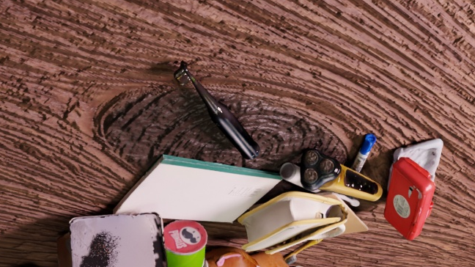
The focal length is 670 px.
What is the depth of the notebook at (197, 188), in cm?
97.8
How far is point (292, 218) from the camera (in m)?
1.056
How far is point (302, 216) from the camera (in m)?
1.139
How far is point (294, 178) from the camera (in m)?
1.051
